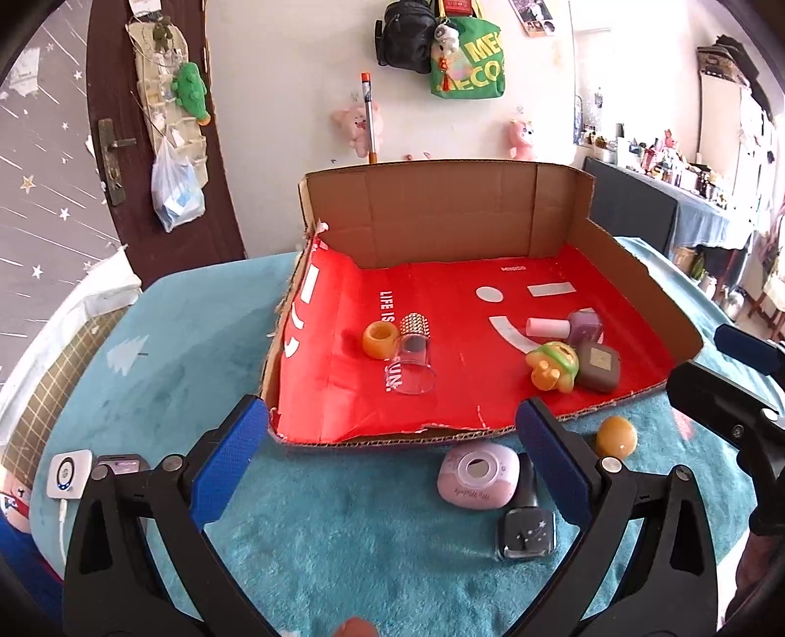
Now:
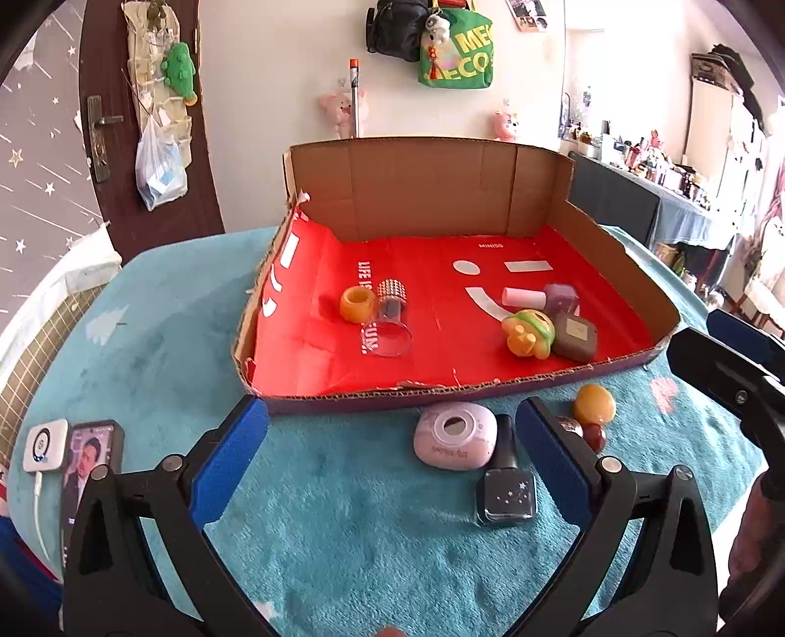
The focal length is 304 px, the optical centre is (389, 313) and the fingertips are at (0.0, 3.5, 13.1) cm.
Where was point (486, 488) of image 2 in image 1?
[507, 526]
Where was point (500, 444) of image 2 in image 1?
[522, 484]
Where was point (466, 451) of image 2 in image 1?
[489, 493]
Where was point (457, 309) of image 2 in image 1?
[481, 342]
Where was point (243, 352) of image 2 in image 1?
[267, 397]
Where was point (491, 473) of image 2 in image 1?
[512, 513]
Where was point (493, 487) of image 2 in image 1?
[514, 526]
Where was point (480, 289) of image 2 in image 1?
[504, 318]
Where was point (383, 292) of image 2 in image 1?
[407, 330]
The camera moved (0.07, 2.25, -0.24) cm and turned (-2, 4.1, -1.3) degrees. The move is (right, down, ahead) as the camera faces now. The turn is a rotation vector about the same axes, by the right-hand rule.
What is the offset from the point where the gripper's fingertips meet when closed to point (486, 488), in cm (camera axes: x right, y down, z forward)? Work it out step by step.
In image 1: (507, 526)
Lens distortion: too large to triangulate
Depth ~ 14.6 cm
Right of the camera ~ 5.5 cm
Down from the camera ~ 10.1 cm
From the fingertips = (right, down, depth) - fingertips = (5.5, 10.1, 14.6) - (0.0, 3.5, 13.1) = (5.5, 6.6, 1.5) cm
Is that point where the fingertips would close? no
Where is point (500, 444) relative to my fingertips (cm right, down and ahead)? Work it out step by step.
In image 1: (522, 484)
Lens distortion: too large to triangulate
Depth ~ 17.1 cm
Right of the camera ~ 7.0 cm
Down from the camera ~ 8.4 cm
From the fingertips = (right, down, depth) - fingertips = (7.0, 8.4, 17.1) - (0.0, 3.5, 13.1) = (7.0, 4.9, 4.0) cm
Is that point where the fingertips would close? no
